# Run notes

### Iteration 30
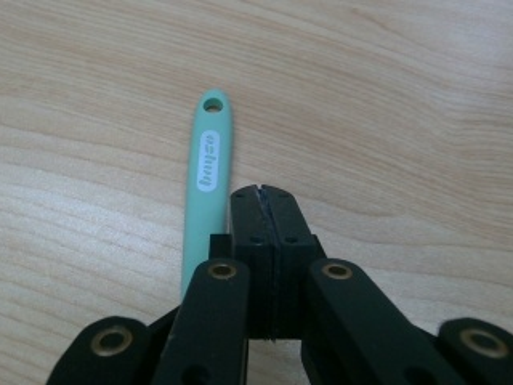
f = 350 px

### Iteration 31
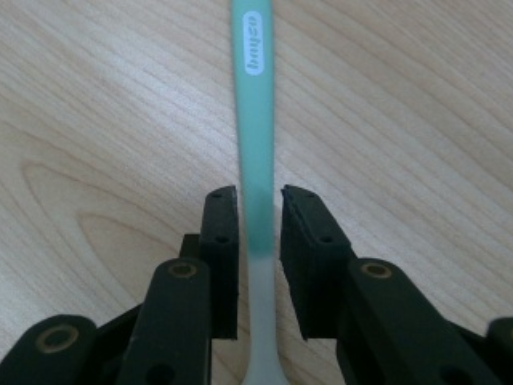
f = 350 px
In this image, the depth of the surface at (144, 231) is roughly 12 centimeters.
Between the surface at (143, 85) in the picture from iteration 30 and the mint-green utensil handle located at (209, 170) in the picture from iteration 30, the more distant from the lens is the surface at (143, 85) in the picture from iteration 30.
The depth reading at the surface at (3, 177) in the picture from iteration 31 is 12 centimeters.
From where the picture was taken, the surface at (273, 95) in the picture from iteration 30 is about 14 centimeters away.
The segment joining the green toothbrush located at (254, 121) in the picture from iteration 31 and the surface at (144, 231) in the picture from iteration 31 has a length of 6 centimeters.
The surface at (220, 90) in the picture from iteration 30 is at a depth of 14 centimeters.
